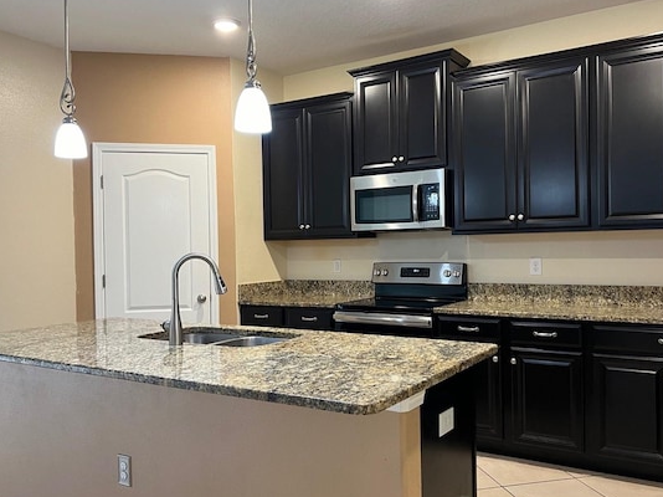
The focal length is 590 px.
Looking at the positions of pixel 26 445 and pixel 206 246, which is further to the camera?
pixel 206 246

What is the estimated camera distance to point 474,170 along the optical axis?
366cm

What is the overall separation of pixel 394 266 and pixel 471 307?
2.83 ft

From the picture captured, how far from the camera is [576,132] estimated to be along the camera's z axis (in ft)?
10.9

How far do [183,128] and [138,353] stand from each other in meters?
2.52

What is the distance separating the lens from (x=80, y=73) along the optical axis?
423 centimetres

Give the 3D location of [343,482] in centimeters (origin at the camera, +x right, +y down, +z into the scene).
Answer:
(4, 71, 178)

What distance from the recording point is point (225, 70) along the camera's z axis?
4358 millimetres

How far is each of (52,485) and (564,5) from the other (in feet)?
12.1

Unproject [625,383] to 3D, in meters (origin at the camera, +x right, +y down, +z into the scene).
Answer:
(1.52, 0.70, 2.98)

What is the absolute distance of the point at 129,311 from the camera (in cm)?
431

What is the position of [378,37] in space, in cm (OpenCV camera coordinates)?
(32, -142, 397)

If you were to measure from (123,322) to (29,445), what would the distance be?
0.71m

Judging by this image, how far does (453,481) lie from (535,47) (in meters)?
2.86

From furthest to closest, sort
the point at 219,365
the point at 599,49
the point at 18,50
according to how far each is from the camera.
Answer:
1. the point at 18,50
2. the point at 599,49
3. the point at 219,365

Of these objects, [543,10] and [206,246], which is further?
[206,246]

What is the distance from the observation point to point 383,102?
13.1 ft

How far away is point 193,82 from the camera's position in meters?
4.36

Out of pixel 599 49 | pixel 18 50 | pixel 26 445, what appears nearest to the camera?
pixel 26 445

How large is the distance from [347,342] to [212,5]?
2.22 metres

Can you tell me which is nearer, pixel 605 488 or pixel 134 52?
pixel 605 488

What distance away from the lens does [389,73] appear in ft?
12.9

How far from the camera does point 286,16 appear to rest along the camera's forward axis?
3.60 m
